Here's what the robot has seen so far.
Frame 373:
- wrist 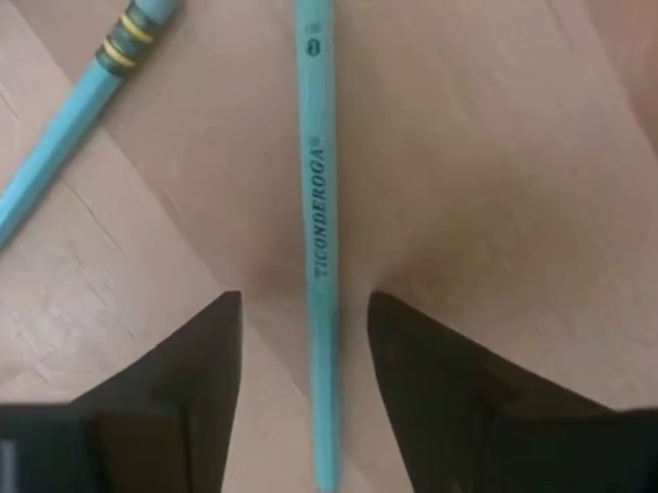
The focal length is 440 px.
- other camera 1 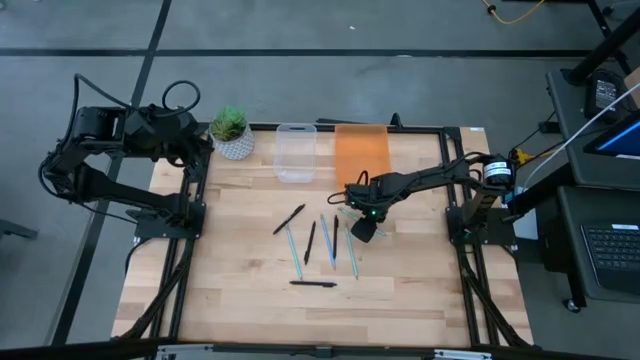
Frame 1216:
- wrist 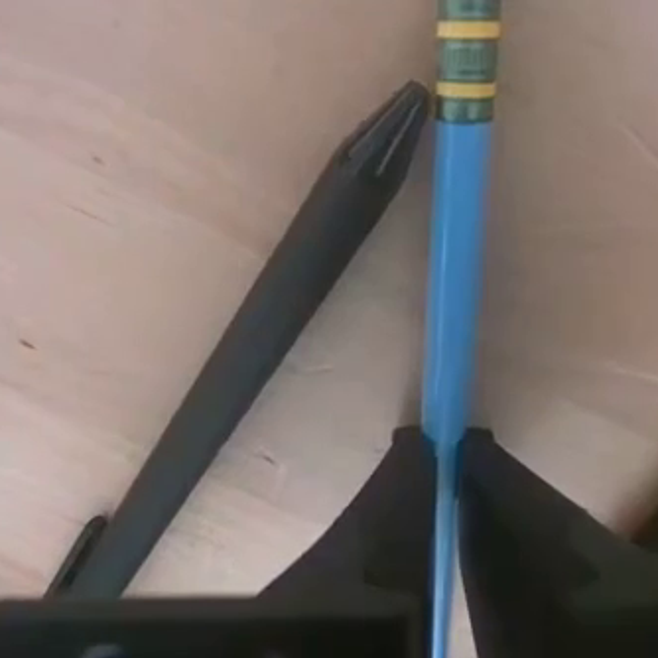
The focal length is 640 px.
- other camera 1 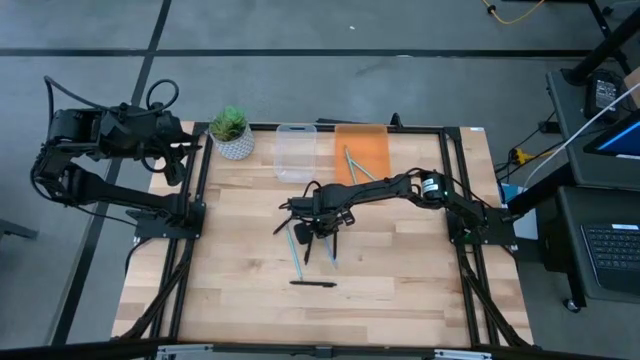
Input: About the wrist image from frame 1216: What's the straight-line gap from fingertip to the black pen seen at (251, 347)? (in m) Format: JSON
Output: {"estimate_m": 0.039}
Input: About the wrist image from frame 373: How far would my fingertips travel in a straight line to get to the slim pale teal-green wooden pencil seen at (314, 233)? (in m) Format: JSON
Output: {"estimate_m": 0.023}
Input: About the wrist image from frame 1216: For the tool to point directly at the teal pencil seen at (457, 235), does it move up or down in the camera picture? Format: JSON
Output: {"estimate": "up"}
